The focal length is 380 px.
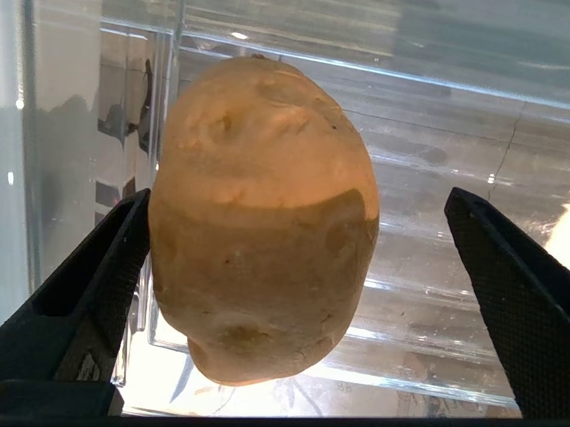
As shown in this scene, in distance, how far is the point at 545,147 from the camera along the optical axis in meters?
0.168

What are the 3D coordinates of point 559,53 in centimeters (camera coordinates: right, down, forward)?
(10.4, -6.1, 14.9)

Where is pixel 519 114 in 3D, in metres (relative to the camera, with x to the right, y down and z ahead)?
(0.096, -0.041, 0.161)

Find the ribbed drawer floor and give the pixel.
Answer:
(434, 249)

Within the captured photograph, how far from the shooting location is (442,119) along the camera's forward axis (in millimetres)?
165

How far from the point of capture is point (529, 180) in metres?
0.176

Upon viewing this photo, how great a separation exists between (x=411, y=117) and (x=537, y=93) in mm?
48

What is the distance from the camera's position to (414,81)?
159 millimetres

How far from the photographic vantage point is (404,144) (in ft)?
0.562

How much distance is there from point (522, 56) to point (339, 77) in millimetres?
69

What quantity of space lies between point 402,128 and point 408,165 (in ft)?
0.059

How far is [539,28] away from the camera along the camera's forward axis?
0.145 metres

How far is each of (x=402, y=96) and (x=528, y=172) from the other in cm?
6.8

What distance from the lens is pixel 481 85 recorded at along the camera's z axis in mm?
156

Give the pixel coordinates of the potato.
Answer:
[262, 220]

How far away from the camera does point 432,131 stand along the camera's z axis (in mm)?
168
